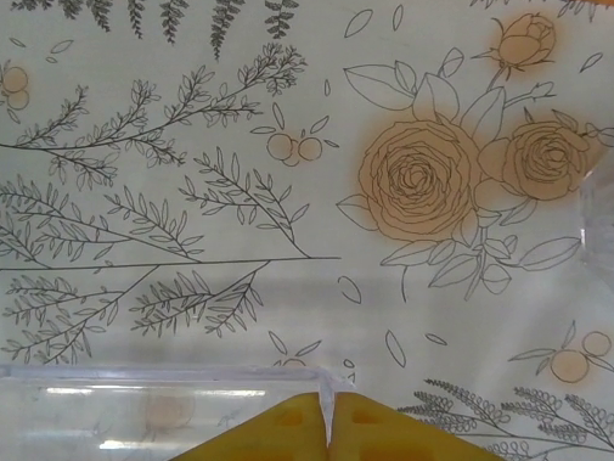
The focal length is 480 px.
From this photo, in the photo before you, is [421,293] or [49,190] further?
[49,190]

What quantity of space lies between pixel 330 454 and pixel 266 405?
0.329 feet

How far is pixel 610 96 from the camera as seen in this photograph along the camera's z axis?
15.1 centimetres

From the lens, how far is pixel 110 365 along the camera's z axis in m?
0.171

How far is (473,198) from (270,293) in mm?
75

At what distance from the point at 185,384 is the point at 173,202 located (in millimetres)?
64

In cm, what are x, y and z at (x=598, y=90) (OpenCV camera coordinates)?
(9.5, -4.6, 15.1)

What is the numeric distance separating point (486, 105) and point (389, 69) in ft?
0.113

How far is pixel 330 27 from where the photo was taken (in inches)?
6.49

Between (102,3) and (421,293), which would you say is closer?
(421,293)

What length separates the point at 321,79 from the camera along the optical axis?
164 mm

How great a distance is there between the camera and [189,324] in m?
0.167

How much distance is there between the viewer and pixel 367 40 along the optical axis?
0.163 m

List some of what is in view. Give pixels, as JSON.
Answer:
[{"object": "clear plastic box", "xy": [112, 434]}]

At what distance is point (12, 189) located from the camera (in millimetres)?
179

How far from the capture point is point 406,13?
161 mm

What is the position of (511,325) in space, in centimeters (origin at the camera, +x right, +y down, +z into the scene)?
(6.7, 3.1, 15.2)
